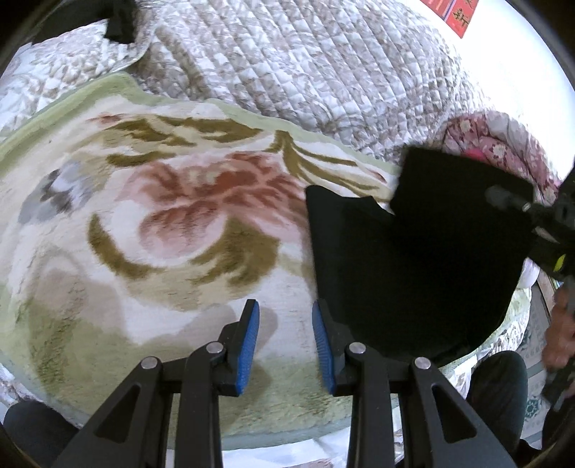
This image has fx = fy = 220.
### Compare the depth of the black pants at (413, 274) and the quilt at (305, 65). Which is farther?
That's the quilt.

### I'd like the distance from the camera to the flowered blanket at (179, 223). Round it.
Looks like 17 cm.

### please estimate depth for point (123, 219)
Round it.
Approximately 14 cm.

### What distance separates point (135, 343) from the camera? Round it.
The camera is 10 cm from point (135, 343).

